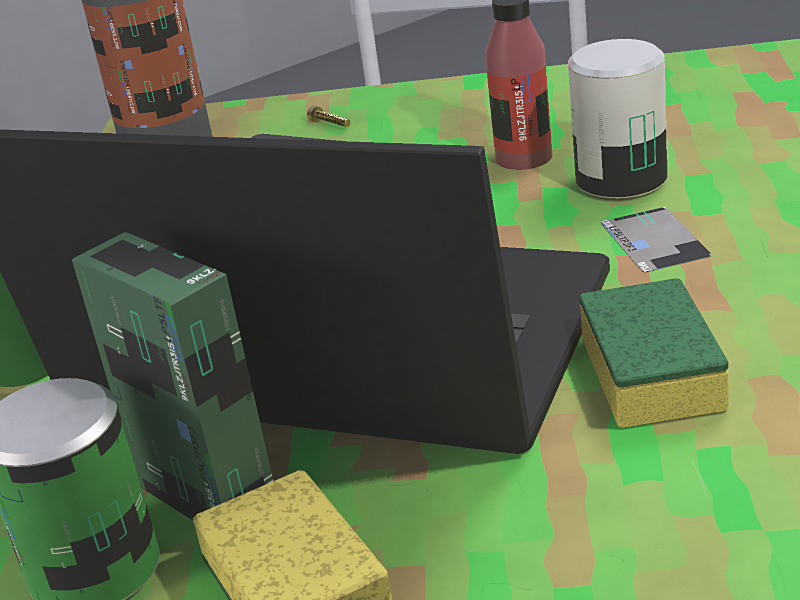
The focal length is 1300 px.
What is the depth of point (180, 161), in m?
0.708
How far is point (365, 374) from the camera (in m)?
0.771
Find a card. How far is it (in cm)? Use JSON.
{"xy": [655, 239], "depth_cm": 97.1}
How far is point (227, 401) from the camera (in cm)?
70.1
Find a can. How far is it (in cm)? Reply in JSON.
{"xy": [73, 493], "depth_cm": 66.0}
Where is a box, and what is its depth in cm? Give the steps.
Pixel: (175, 372)
Edges: (140, 238), (219, 504)
Apparent span = sqrt((219 - 140)^2 + (504 - 238)^2) = 277 px
True span: about 15.4 cm
Distance = focal length * true span / apparent span = 1300 * 15.4 / 277 = 72.3 cm
